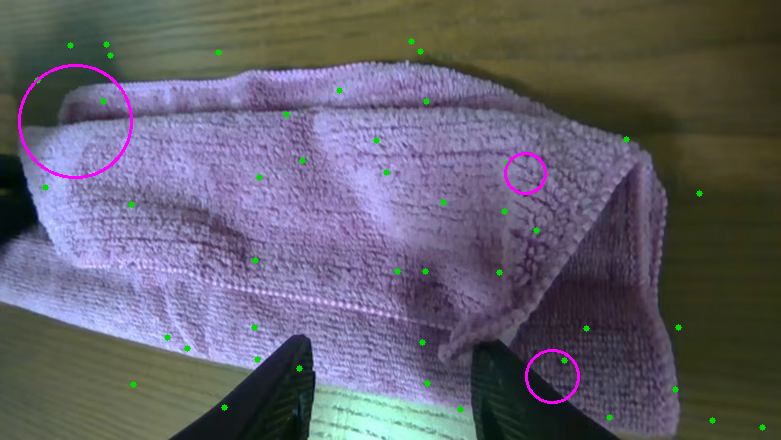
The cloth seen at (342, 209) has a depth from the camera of 13cm.
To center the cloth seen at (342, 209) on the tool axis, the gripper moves 1cm to the left and 2cm up.
